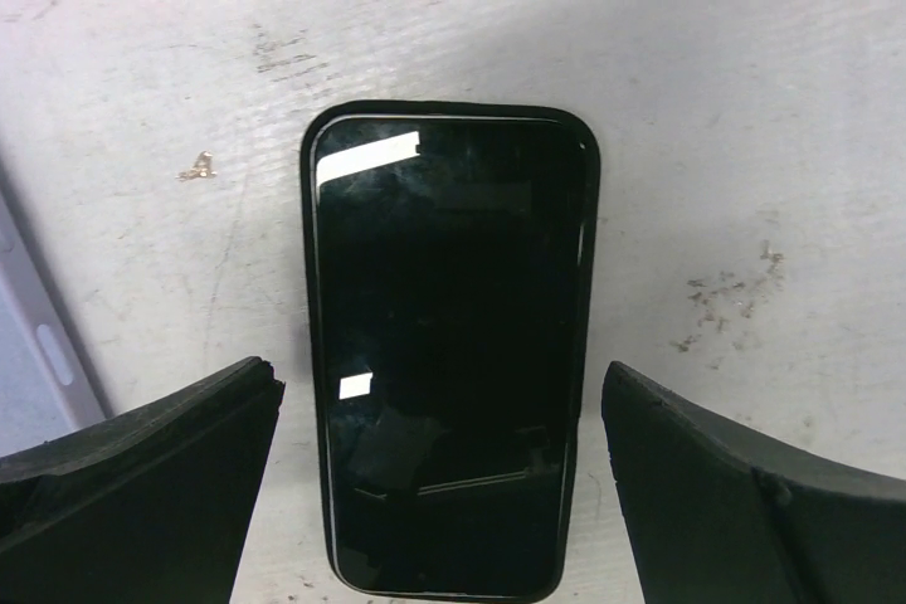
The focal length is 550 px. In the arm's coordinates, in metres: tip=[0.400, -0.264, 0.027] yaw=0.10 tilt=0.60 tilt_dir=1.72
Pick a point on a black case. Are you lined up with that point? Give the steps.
Black case: at (308, 277)
Where the gripper would land if it went straight down: (435, 367)
Gap right in the picture: about -0.034 m
Gap up in the picture: about 0.024 m
Picture right, in the arm's axes = (cos(yaw), sin(yaw)) = (cos(0.10), sin(0.10)) = (0.995, 0.100)
Picture up, in the arm's axes = (-sin(yaw), cos(yaw)) = (-0.100, 0.995)
Move = gap right * picture right + gap up * picture up = -0.034 * (0.995, 0.100) + 0.024 * (-0.100, 0.995) = (-0.036, 0.020) m
New position = tip + move = (0.400, -0.264) + (-0.036, 0.020) = (0.364, -0.244) m
Distance to move = sqrt((-0.036)^2 + 0.020^2) = 0.041 m
Lined up (within 0.02 m)? 0.041 >= 0.02, so no
